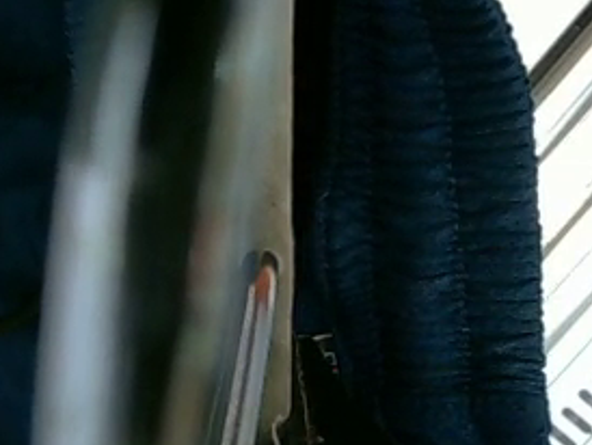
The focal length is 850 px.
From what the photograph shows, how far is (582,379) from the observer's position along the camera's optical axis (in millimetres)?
376

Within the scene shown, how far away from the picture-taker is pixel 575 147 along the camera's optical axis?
0.359 m

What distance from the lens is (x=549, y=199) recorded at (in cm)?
36.3

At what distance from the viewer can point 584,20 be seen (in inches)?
13.87

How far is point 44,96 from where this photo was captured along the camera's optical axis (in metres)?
0.336

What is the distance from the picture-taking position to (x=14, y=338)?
0.346m

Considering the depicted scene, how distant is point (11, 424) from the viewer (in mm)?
361

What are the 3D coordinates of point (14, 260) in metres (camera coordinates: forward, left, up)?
(0.341, 0.115, -0.015)

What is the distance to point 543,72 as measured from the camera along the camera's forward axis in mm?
356

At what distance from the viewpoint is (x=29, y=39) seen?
0.336 meters

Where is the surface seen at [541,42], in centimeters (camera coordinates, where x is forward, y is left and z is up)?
(35.3, -10.2, 7.5)
